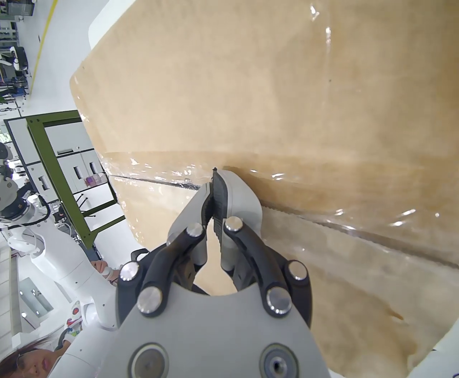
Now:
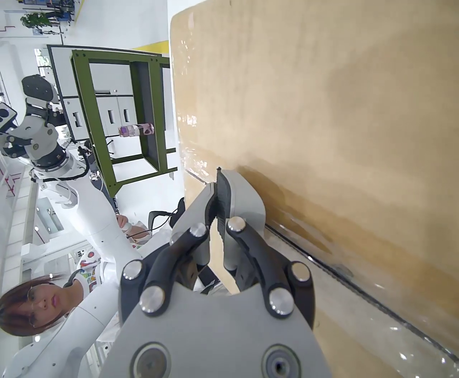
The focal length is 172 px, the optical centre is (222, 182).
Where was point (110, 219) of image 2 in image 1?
[81, 258]
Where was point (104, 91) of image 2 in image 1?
[67, 150]
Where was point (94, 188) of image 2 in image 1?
[61, 231]
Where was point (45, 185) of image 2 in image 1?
[10, 233]
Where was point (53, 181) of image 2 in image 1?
[18, 228]
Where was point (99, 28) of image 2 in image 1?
[54, 96]
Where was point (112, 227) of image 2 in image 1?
[84, 266]
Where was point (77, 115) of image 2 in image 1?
[43, 179]
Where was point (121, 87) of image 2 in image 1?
[82, 143]
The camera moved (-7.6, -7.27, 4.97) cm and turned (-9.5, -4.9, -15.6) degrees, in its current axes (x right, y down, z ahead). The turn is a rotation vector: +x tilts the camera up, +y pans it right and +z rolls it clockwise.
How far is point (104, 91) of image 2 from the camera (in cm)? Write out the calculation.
Same point in image 1: (67, 150)
Lens distortion: small
Without the rotation = (67, 150) rotated by (9.5, 4.9, 15.6) degrees = (101, 84)
Disparity in y = 84 - 91 = -7 px, too small to triangulate
Depth by eye ≈ 126.1 cm
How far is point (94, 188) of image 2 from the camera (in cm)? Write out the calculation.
Same point in image 1: (61, 231)
Lens distortion: too large to triangulate
Depth by eye ≈ 42.0 cm
